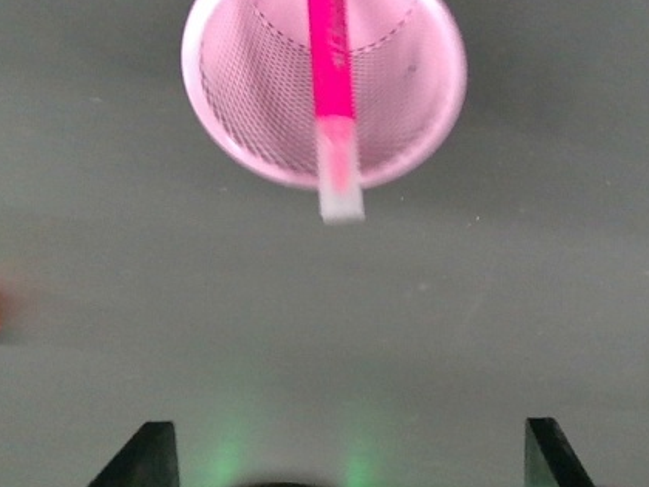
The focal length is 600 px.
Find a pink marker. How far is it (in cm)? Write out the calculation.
Pixel: (331, 65)
Edges: (313, 93), (353, 90)
Size in the image = √((353 − 313)² + (93 − 90)²) = 40 px
Actual size ≈ 1.4 cm
Depth = focal length × actual size / size in the image = 600 × 1.4 / 40 = 21.0 cm
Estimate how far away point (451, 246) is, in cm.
39.2
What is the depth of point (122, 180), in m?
0.343
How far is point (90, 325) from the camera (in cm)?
43.8
